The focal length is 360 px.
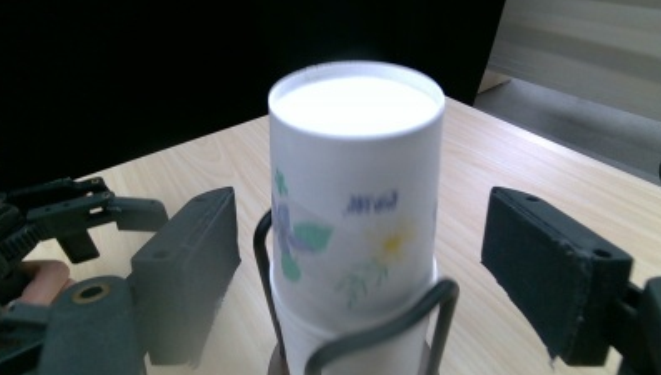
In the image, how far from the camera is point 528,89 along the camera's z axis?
206.5 centimetres

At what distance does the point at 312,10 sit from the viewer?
0.926 meters

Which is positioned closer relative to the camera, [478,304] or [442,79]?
[478,304]

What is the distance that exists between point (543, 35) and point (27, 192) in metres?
1.656

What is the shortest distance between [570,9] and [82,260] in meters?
1.623

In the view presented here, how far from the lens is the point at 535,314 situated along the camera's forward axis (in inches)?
3.28

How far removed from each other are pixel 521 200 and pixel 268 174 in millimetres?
349

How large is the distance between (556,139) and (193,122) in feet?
5.143

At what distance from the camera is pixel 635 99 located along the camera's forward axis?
4.066ft

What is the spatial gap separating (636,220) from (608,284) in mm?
351

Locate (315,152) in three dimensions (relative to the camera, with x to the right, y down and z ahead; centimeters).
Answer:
(-0.4, -1.0, 10.1)

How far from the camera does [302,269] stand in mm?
126

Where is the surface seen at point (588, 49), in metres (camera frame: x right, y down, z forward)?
(0.927, -0.497, 1.292)

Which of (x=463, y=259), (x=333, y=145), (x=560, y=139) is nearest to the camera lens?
(x=333, y=145)

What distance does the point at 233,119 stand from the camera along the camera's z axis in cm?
94.6

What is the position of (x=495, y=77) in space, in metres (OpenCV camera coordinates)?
(0.930, -0.621, 2.036)

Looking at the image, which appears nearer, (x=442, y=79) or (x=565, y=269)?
(x=565, y=269)

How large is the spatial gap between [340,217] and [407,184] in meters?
0.022

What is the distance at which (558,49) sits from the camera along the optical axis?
137.0cm

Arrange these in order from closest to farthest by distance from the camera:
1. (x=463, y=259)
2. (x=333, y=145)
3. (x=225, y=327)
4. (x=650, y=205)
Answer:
(x=333, y=145) < (x=225, y=327) < (x=463, y=259) < (x=650, y=205)

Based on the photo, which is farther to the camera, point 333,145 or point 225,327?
point 225,327

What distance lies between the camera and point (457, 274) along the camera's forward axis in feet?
0.968

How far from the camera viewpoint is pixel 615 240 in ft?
1.031
